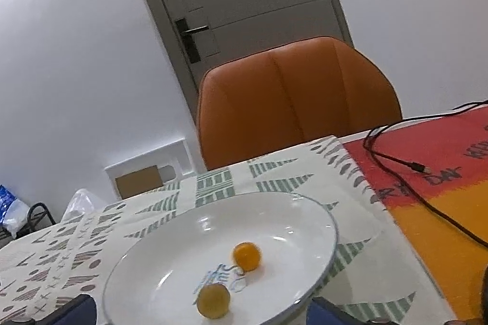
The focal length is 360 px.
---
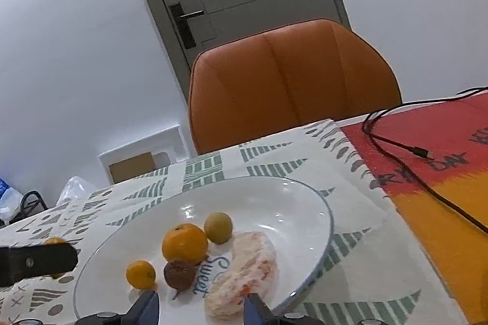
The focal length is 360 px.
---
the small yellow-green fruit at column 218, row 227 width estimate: 1.0in
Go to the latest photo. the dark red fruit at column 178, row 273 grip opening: 1.0in
